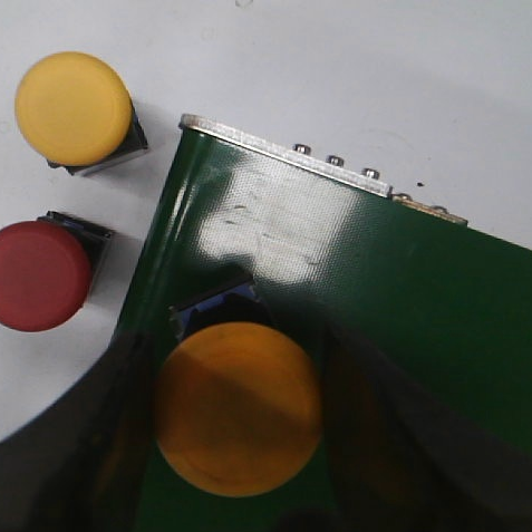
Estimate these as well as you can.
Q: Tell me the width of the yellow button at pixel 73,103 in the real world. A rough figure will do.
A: 38 millimetres
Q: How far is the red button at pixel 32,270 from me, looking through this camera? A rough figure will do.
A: 188 millimetres
